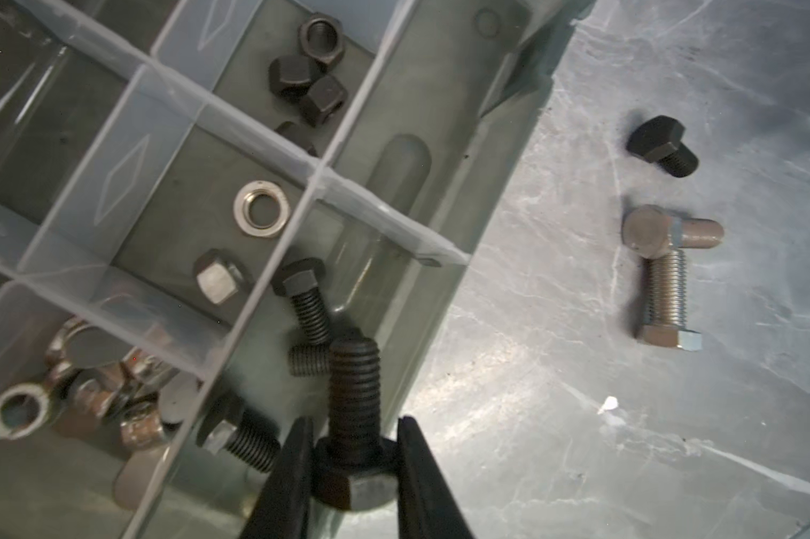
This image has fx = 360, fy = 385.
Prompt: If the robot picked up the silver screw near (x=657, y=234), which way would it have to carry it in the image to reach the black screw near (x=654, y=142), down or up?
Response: Up.

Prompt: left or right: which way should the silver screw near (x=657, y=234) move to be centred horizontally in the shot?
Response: Left.

